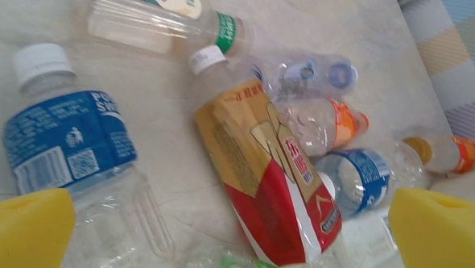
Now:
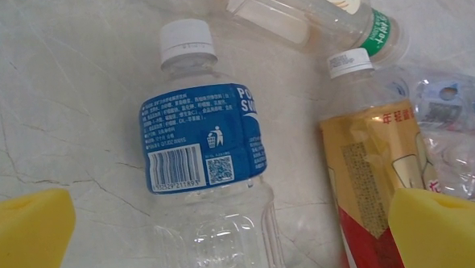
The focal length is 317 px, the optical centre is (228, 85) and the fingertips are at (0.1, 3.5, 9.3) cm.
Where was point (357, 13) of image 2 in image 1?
[200, 17]
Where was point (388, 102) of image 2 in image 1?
[238, 83]
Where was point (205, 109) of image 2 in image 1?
[61, 115]
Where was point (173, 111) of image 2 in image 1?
[30, 124]
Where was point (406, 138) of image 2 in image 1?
[258, 109]
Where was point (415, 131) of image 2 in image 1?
[265, 102]
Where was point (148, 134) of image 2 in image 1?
[11, 152]
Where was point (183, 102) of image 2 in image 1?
[38, 114]
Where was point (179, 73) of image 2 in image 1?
[37, 93]
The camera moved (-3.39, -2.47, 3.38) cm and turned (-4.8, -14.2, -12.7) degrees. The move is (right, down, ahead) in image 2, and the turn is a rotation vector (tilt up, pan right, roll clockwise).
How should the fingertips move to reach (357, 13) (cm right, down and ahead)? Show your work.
Same point in image 1: (200, 17)
Lens distortion: small
Corrected for the turn = (200, 17) rotated by (4.8, 14.2, 12.7) degrees = (298, -8)
Parallax in x = 298 - 357 = -59 px
Pixels from centre = 298 - 228 = 70 px
Depth = (focal length × move right - pixels from centre × move ahead) / parallax = (317 × (-3.39) - 70 × 3.38) / (-59) = (-1074.63 - 236.6) / (-59) = -1311.23 / (-59) = 22.2 cm
Right of the camera = (x - centre x) × depth / focal length = (357 - 228) × 22.2 / 317 = 9.0 cm
Down from the camera = (y - centre y) × depth / focal length = (13 - 85) × 22.2 / 317 = -5.0 cm
From the fingertips = (right, down, depth) - fingertips = (9.0, -5.0, 22.2) - (0.1, 3.5, 9.3) = (8.9, -8.5, 12.9) cm
Would closing now pinch that exact spot? no
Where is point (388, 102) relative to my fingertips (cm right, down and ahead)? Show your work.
Same point in image 1: (238, 83)
Lens distortion: small
Corrected for the turn = (238, 83) rotated by (4.8, 14.2, 12.7) degrees = (322, 67)
Parallax in x = 322 - 388 = -66 px
Pixels from centre = 322 - 228 = 94 px
Depth = (focal length × move right - pixels from centre × move ahead) / parallax = (317 × (-3.39) - 94 × 3.38) / (-66) = (-1074.63 - 317.72) / (-66) = -1392.35 / (-66) = 21.1 cm
Right of the camera = (x - centre x) × depth / focal length = (388 - 228) × 21.1 / 317 = 10.6 cm
Down from the camera = (y - centre y) × depth / focal length = (102 - 85) × 21.1 / 317 = 1.1 cm
From the fingertips = (right, down, depth) - fingertips = (10.6, 1.1, 21.1) - (0.1, 3.5, 9.3) = (10.5, -2.4, 11.8) cm
Would closing now pinch that exact spot? no
